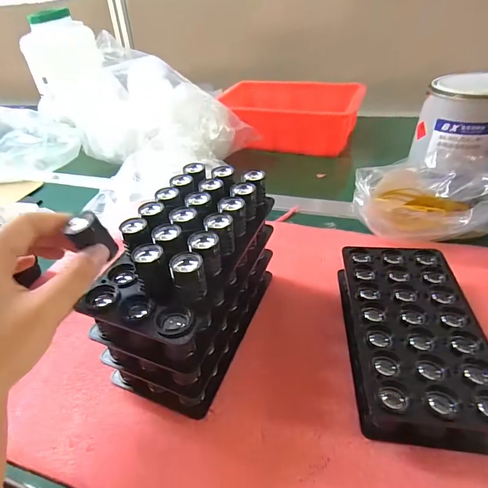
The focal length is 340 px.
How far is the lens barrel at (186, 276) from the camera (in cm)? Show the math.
Opposite edges: (191, 252), (191, 301)
Actual size ≈ 3.5 cm
Size in the image = 301 - 252 = 49 px
Depth = focal length · actual size / size in the image = 340 · 3.5 / 49 = 24.3 cm
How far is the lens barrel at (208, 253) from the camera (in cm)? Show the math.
Opposite edges: (193, 234), (219, 274)
Actual size ≈ 3.6 cm
Size in the image = √((219 - 193)² + (274 - 234)²) = 48 px
Depth = focal length · actual size / size in the image = 340 · 3.6 / 48 = 25.5 cm
